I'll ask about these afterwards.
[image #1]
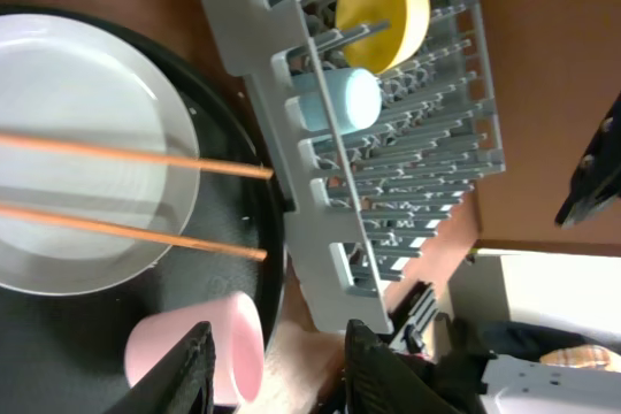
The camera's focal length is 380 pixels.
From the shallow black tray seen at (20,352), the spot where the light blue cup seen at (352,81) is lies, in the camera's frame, 24 cm to the right, 21 cm up and 10 cm forward.
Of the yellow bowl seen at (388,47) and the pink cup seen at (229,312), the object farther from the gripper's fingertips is the yellow bowl.
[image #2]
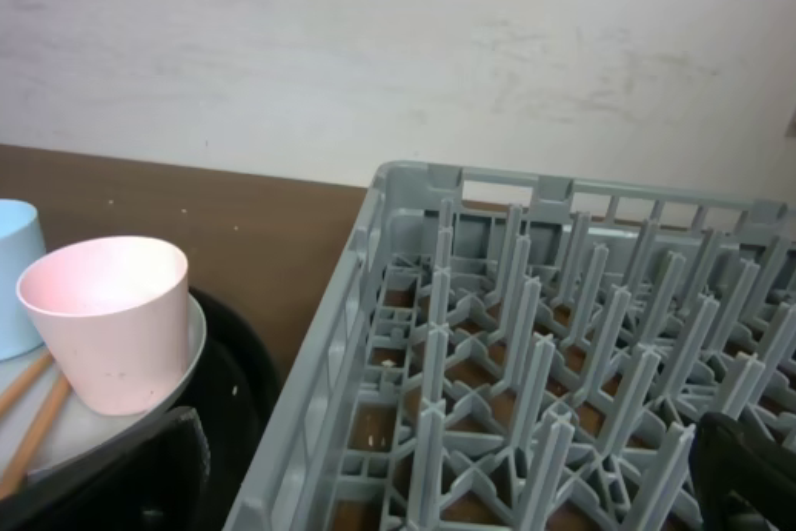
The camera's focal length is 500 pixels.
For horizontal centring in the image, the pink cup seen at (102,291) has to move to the right.
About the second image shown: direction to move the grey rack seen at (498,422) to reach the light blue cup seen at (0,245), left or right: left
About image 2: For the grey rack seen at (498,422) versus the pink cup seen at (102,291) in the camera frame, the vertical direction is down.
